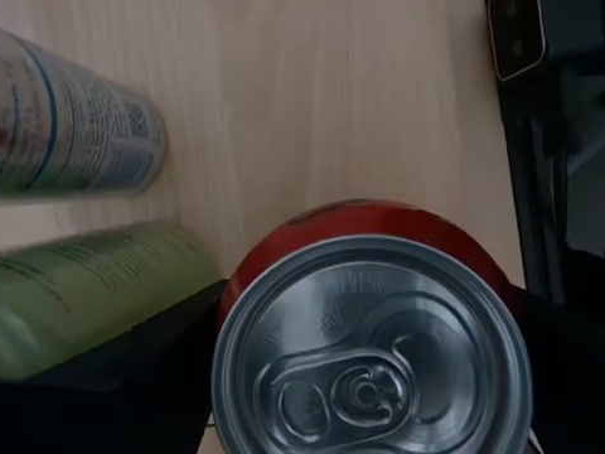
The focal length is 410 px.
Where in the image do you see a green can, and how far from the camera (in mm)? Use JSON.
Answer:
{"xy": [61, 296], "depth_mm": 102}

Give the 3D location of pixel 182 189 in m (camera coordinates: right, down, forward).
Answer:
(-0.057, -0.018, 0.198)

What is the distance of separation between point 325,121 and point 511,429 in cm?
14.8

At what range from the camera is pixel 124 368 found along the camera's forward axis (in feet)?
0.204

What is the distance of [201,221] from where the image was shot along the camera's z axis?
199 millimetres

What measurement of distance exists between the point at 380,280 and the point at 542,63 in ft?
0.516

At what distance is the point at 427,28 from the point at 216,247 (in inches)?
5.54

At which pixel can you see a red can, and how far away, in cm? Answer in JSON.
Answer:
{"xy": [364, 341], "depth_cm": 7.6}

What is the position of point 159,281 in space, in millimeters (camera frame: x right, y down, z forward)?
(-49, 19, 144)

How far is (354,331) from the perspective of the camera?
7.6 centimetres

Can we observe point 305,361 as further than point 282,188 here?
No

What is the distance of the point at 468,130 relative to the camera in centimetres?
22.3

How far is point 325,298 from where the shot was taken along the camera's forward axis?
0.076 metres

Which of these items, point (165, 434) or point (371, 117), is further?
point (371, 117)

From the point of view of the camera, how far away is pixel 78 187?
0.142 m

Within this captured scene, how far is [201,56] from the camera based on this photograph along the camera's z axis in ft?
0.626

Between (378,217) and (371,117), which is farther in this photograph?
(371,117)

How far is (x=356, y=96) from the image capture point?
18.7 cm

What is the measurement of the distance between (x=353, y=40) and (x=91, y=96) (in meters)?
0.112
